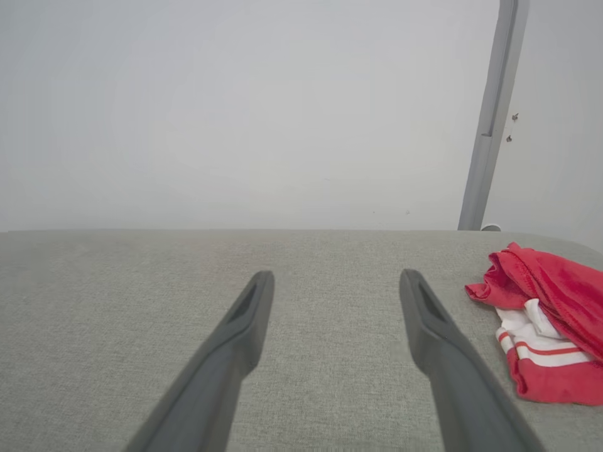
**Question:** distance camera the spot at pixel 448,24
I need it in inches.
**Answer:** 17.9 in.

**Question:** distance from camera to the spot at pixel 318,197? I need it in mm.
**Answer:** 606 mm.

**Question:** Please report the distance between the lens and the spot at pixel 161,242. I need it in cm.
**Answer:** 44.0 cm.

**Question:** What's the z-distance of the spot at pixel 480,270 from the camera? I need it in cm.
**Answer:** 33.1 cm.

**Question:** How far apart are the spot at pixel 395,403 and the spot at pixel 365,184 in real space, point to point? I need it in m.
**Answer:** 0.429 m.

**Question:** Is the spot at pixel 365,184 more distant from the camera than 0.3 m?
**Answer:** Yep.

